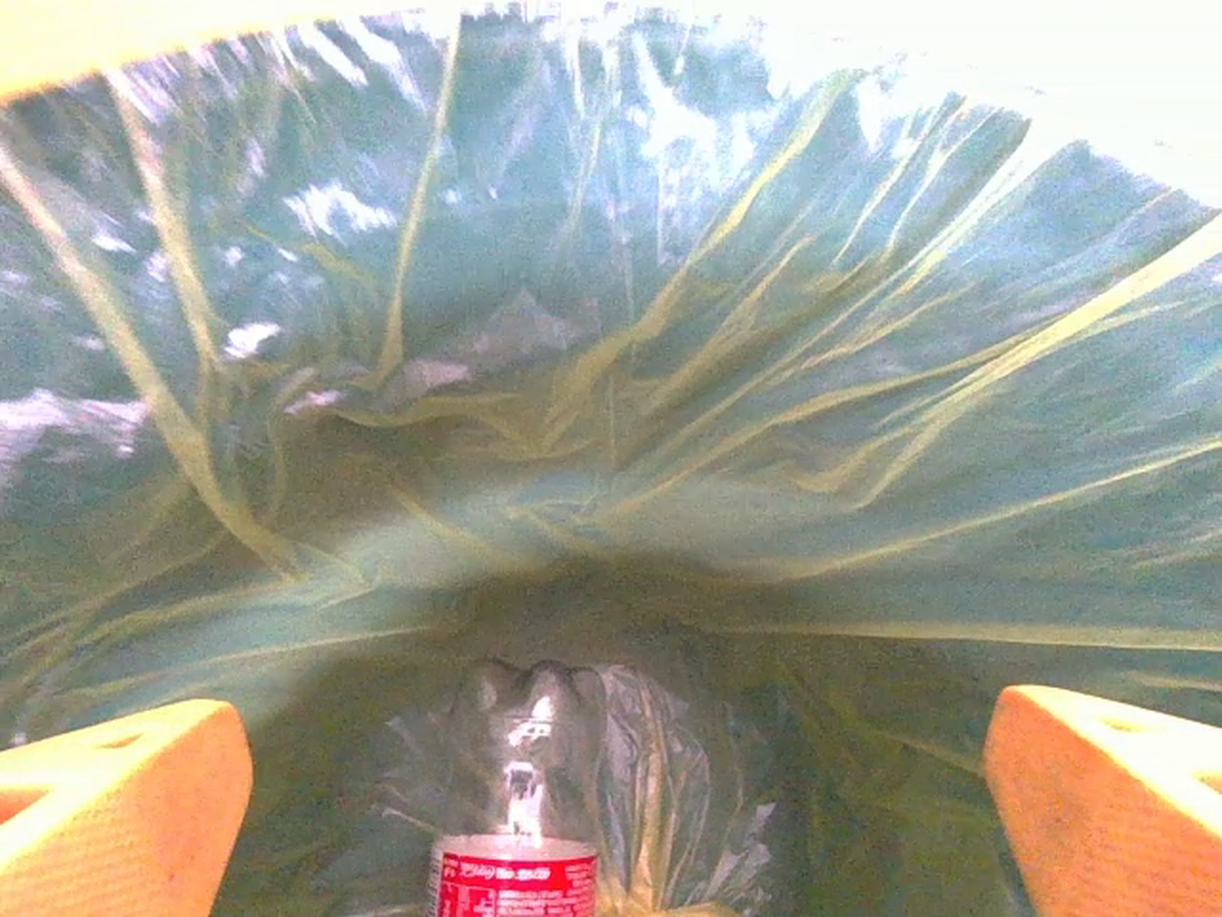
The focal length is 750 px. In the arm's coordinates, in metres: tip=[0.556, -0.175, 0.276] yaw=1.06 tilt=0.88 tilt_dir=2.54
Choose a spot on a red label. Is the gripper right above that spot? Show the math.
Red label: pixel (478, 887)
Spot straight below the gripper: (542, 765)
Offset right in the image ≈ -0.021 m
Offset up in the image ≈ -0.040 m
Image right, in the arm's axes = (cos(yaw), sin(yaw)) = (cos(1.06), sin(1.06)) = (0.489, 0.872)
Image up, in the arm's axes = (-sin(yaw), cos(yaw)) = (-0.872, 0.489)
Move = offset right × image right + offset up × image up = -0.021 × (0.489, 0.872) + (-0.040) × (-0.872, 0.489) = (0.025, -0.038) m
New position = tip + move = (0.556, -0.175) + (0.025, -0.038) = (0.581, -0.213) m
Distance to move = √(0.025² + (-0.038)²) = 0.045 m
Lined up (within 0.02 m)? 0.045 ≥ 0.02, so no
